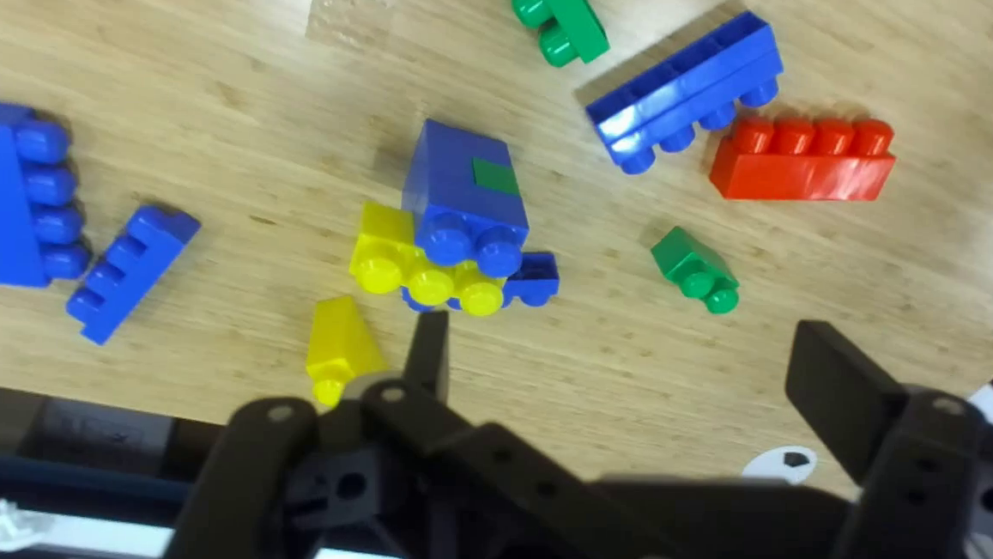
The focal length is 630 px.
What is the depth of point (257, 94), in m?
0.421
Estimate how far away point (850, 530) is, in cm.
7.6
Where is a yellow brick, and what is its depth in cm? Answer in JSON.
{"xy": [344, 355], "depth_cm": 47.2}
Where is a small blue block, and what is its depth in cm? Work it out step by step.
Position in the image: (531, 286)
Opposite edges: (531, 252), (531, 306)
Size in the image = 306 - 252 = 54 px
Physical size ~ 4.4 cm
Distance from the camera = focal length * physical size / size in the image = 630 * 4.4 / 54 = 51.3 cm
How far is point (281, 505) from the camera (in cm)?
9.1
